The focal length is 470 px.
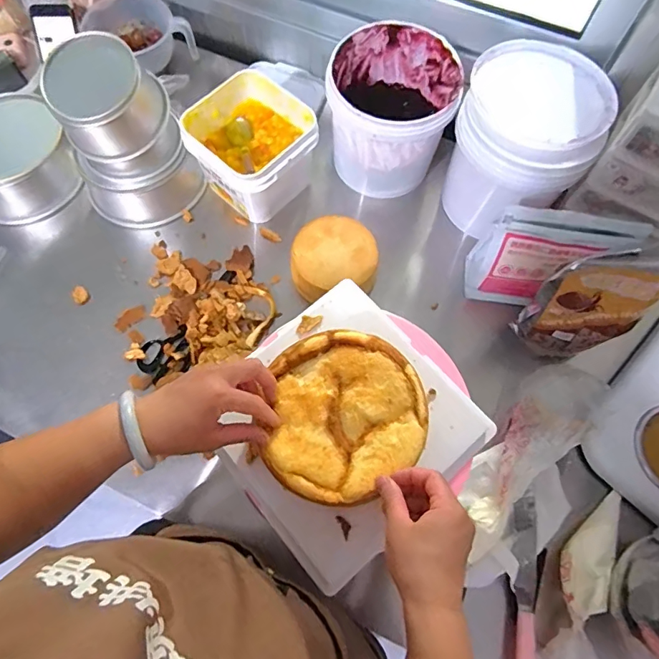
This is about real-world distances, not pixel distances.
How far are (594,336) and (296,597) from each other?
0.50 metres

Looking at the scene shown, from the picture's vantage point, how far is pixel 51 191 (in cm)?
78.2

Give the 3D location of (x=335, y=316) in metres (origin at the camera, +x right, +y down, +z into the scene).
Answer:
(0.008, -0.016, 0.588)

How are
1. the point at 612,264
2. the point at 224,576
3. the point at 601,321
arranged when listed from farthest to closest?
the point at 601,321 > the point at 612,264 > the point at 224,576

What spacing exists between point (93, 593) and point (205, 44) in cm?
97.8

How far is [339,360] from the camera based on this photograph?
1.708 ft

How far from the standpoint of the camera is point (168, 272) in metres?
0.76

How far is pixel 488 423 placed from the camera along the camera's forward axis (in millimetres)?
559

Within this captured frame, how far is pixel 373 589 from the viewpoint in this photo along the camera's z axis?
687 millimetres

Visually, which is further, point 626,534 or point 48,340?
point 48,340

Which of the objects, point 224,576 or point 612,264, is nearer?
point 224,576

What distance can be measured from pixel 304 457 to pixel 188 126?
1.813ft

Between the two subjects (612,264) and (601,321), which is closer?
(612,264)

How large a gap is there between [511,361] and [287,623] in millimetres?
525

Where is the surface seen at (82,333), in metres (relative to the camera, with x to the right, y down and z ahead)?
(-0.385, 0.006, 0.725)

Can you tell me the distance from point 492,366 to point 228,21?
79.4 cm

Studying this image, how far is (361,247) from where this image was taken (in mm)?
722

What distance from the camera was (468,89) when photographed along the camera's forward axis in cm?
67.5

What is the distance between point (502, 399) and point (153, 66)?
0.82 m

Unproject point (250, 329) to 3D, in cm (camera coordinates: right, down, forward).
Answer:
(-12.5, 0.1, 73.5)

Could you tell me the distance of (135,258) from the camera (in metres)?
0.78

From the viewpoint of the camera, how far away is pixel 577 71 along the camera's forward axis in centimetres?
67.1

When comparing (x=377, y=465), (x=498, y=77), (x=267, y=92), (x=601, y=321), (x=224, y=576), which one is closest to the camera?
(x=224, y=576)
